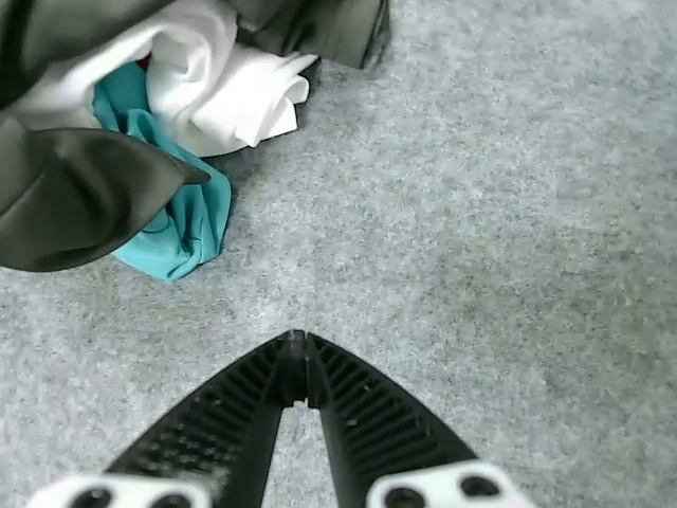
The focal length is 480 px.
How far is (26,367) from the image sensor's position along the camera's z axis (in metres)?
0.232

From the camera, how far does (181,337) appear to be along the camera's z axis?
219 millimetres

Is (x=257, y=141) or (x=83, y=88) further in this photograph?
(x=257, y=141)

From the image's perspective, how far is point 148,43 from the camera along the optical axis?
17.0cm

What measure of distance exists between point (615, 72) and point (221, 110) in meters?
0.163

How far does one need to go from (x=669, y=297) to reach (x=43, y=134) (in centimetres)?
23.5

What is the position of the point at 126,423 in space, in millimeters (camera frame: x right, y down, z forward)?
(-91, 79, 219)

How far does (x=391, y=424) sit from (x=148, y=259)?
5.96 inches

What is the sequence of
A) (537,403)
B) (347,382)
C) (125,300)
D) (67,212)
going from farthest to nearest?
(125,300)
(537,403)
(67,212)
(347,382)

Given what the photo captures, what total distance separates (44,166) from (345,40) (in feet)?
0.412

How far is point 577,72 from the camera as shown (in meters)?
0.199

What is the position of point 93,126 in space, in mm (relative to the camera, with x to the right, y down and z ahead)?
(-90, -47, 185)

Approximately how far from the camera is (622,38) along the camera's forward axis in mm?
197

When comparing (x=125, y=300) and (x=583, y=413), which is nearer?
(x=583, y=413)

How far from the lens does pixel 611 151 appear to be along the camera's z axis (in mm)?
193

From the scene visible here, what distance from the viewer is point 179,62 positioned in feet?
0.624

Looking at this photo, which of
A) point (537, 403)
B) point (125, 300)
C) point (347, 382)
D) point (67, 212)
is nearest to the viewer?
point (347, 382)

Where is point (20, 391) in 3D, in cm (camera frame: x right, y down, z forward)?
(-14.7, 6.8, 23.1)

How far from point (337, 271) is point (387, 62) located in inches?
3.75

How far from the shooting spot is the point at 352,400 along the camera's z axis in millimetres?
101

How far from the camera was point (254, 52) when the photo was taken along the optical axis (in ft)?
0.679

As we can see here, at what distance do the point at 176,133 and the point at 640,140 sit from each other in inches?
7.51

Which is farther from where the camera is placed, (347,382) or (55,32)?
(55,32)
